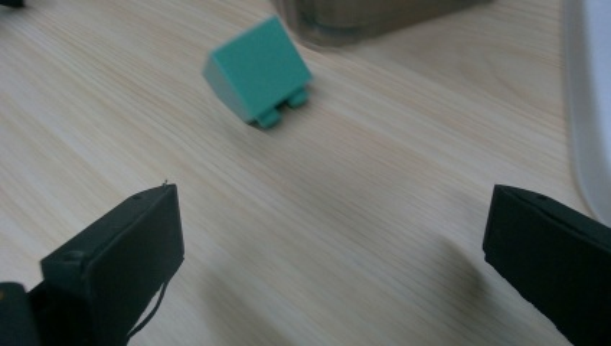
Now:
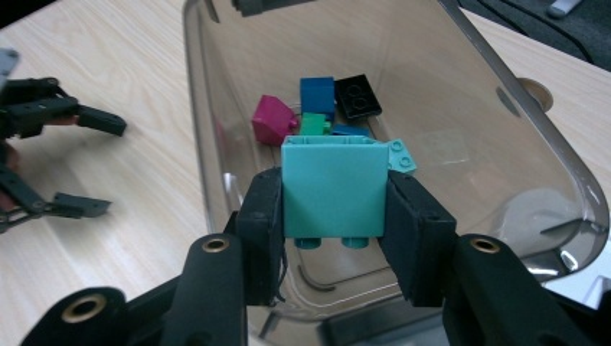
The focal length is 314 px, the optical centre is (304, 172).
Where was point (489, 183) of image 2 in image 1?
out of view
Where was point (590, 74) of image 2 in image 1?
out of view
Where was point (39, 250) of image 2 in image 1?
out of view
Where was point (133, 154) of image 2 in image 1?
out of view
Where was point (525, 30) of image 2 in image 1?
out of view
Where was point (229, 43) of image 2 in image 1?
out of view
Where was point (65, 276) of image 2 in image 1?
out of view
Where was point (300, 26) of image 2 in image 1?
out of view
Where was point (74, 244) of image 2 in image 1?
out of view
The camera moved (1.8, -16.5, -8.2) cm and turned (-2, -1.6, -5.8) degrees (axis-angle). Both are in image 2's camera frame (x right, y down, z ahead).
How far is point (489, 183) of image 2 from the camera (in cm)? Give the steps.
In image 1: out of view, so can't triangulate
Depth by eye ≈ 27.6 cm
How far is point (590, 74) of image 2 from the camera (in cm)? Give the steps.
In image 1: out of view, so can't triangulate
Depth by eye ≈ 33.0 cm
